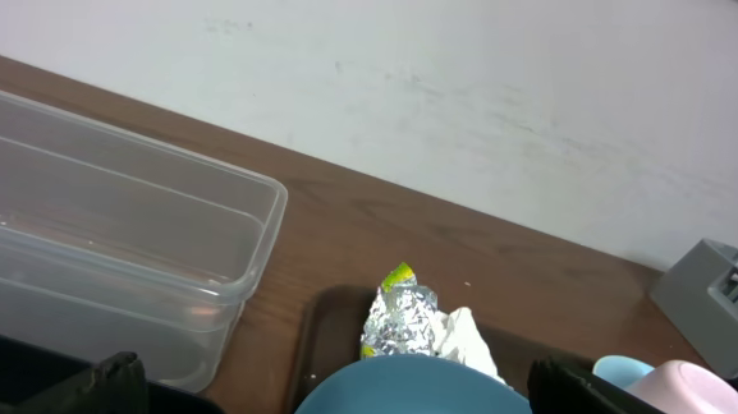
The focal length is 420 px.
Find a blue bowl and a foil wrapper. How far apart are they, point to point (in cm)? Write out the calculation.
Blue bowl: at (409, 406), depth ≈ 27.5 cm
Foil wrapper: at (399, 326), depth ≈ 31.9 cm
Gap in the image plane ≈ 4.4 cm
Depth gap = 31.9 - 27.5 = 4.4 cm
Straight-line distance = √(gap in the image plane² + depth gap²) = √(4.4² + 4.4²) = 6.2 cm
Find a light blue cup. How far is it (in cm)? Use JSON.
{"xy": [620, 369], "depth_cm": 33.8}
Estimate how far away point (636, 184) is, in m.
0.608
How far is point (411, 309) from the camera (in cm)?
32.8
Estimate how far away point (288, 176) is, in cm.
53.4
